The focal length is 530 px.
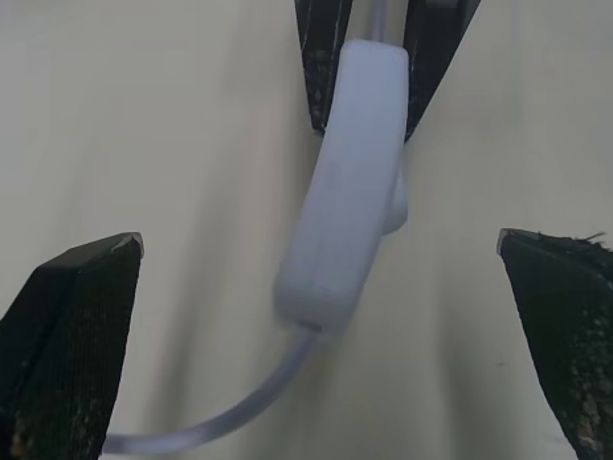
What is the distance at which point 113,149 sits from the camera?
0.689 feet

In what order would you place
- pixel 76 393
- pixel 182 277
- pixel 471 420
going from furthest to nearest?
1. pixel 182 277
2. pixel 471 420
3. pixel 76 393

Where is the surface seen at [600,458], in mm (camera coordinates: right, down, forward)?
(41, 32, 76)

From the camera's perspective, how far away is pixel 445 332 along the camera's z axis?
154 mm

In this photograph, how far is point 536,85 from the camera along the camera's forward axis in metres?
0.183

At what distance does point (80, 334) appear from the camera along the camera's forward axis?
72 mm

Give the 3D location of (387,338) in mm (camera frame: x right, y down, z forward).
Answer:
(23, 32, 157)

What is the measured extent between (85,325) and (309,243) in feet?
0.120

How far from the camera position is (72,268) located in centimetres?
7.5

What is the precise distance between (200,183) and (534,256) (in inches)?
5.18

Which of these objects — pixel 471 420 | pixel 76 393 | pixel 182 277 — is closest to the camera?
pixel 76 393

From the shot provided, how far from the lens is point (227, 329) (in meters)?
0.168

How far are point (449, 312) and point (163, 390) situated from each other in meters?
0.091

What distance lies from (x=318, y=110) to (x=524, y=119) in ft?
0.281

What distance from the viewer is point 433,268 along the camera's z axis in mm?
162

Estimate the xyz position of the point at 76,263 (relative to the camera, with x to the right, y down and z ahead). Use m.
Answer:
(-0.035, 0.005, 0.078)

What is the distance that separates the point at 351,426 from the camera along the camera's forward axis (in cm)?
15.0

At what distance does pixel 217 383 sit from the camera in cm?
16.2

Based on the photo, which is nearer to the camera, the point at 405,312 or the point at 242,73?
the point at 405,312

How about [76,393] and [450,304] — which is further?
[450,304]

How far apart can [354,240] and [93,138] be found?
16.7 centimetres

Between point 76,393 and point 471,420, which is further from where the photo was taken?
point 471,420

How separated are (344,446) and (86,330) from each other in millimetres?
96
